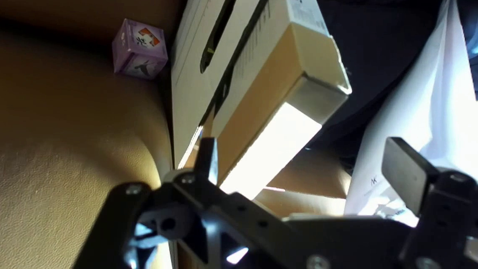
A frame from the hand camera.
(1) Can you estimate how far the purple cube box at <140, 49> is from the small brown box at <263, 79>? Report lengths in cm.
Solution: 31.0 centimeters
(2) The purple cube box at <140, 49> — how wide is it in reality? Report lengths in cm.
Solution: 9.0 centimeters
(3) When you look at this picture and think about how far things are from the camera, which would you say is nearer, the purple cube box at <140, 49> or the small brown box at <263, 79>?
Solution: the small brown box
